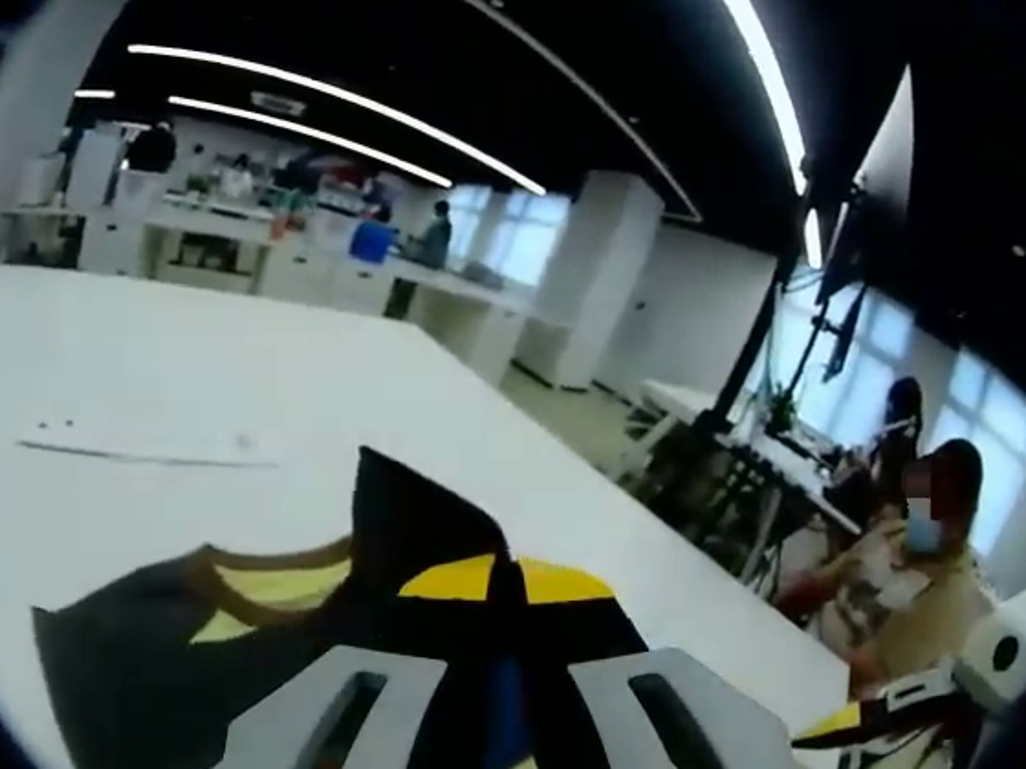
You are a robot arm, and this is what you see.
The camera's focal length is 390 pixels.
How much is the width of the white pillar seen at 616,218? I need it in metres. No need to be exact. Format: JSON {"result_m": 1.0}
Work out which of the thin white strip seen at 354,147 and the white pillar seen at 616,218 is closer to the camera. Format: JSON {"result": "white pillar"}
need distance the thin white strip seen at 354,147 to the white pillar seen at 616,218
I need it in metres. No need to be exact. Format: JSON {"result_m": 4.1}
